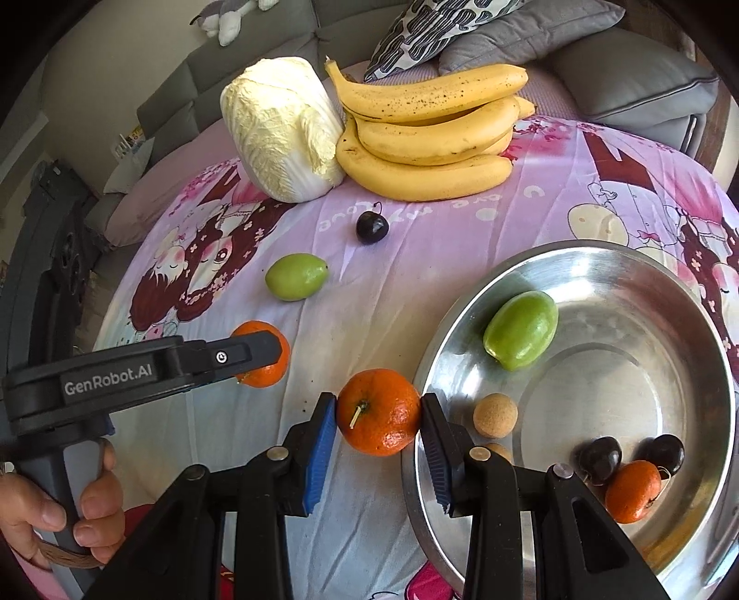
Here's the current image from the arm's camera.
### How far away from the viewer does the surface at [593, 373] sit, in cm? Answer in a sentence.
From the viewpoint of this photo, the surface at [593, 373] is 14.2 cm away.

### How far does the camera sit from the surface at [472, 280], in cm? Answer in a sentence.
By my estimate, the surface at [472, 280] is 19.3 cm from the camera.

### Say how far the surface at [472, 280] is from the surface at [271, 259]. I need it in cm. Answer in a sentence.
As the crow flies, the surface at [472, 280] to the surface at [271, 259] is 19.5 cm.

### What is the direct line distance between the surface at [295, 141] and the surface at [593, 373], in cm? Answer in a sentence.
From the surface at [295, 141] to the surface at [593, 373] it is 29.5 cm.

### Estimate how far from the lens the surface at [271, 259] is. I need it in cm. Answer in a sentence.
The camera sees the surface at [271, 259] at a depth of 27.1 cm.

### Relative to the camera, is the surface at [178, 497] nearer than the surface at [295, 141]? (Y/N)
Y.

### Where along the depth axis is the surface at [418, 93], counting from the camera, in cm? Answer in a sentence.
The distance from the camera to the surface at [418, 93] is 17.9 cm.

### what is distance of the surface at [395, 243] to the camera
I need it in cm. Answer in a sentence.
The depth of the surface at [395, 243] is 23.1 cm.

